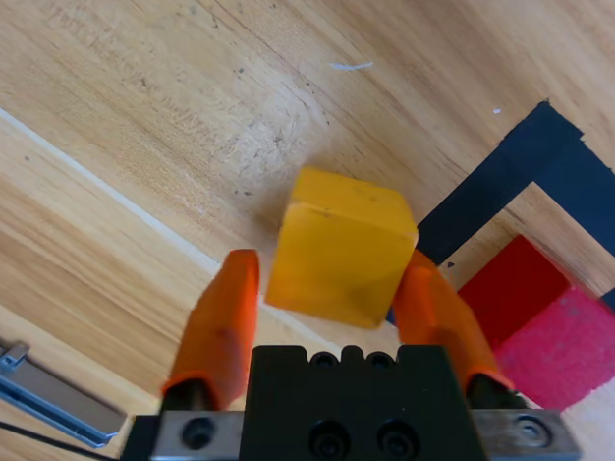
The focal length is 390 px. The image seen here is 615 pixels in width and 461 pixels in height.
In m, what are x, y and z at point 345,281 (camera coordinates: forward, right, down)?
(0.120, 0.012, 0.016)

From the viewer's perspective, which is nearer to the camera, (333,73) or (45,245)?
(333,73)

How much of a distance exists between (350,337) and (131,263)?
0.105 meters

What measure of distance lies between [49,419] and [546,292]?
23.5 centimetres

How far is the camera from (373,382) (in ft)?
0.233

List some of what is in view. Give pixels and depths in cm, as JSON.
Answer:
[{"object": "yellow cube", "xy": [340, 247], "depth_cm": 11.6}]

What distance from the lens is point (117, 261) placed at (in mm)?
171

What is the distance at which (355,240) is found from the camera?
11.5 cm

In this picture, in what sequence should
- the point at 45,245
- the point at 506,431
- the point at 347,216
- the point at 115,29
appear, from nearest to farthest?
the point at 506,431 < the point at 347,216 < the point at 115,29 < the point at 45,245

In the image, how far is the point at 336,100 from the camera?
138 mm

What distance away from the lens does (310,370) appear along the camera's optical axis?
0.072m

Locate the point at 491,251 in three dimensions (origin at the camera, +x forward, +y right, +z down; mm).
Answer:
(156, 75, 8)

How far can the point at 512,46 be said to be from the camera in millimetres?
127

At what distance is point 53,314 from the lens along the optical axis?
0.609 feet

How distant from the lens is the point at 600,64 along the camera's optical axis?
0.127 m

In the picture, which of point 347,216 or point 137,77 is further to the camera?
point 137,77

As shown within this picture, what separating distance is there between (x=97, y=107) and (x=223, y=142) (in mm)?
49

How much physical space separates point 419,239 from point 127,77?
12.7 cm
